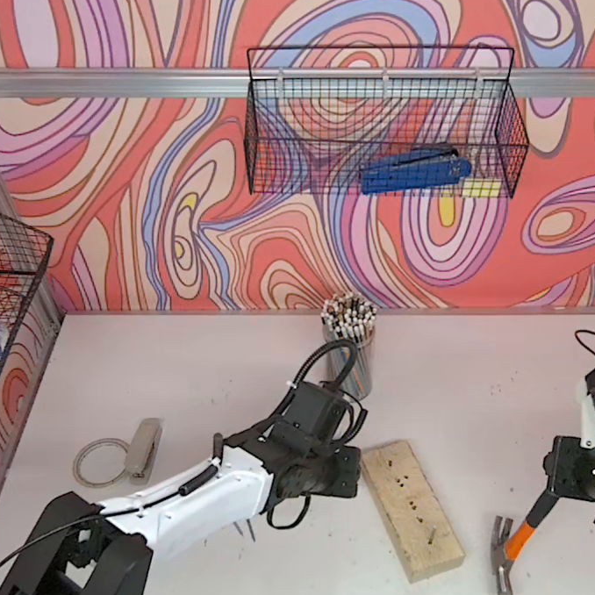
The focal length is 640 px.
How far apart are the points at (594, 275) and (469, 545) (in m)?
0.60
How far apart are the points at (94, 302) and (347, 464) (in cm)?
70.0
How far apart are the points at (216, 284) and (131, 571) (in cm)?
82.6
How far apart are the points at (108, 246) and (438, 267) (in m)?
0.60
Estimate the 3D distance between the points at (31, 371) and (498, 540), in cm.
87.5
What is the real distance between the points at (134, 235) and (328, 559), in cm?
64.9
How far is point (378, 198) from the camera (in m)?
1.09
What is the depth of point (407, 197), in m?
1.10
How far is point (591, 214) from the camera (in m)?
1.12
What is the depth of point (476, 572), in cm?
90.7
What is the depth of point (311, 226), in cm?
113.2
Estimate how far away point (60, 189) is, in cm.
105.8
